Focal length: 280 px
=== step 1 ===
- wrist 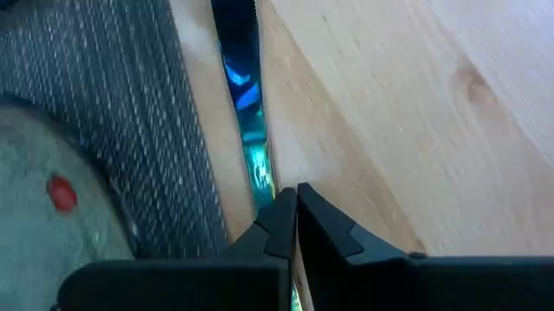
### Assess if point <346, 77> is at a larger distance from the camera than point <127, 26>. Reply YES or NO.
NO

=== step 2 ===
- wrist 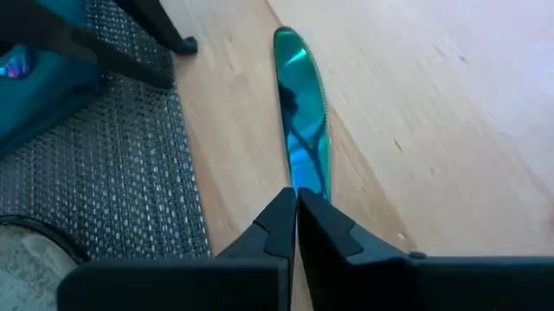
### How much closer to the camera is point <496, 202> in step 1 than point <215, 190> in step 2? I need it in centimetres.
4.8

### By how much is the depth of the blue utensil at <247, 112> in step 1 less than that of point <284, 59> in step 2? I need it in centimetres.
2.3

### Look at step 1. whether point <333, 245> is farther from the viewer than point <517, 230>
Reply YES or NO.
NO

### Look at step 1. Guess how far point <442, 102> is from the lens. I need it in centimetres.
9.9

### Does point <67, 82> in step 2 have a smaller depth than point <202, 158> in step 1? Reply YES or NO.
NO

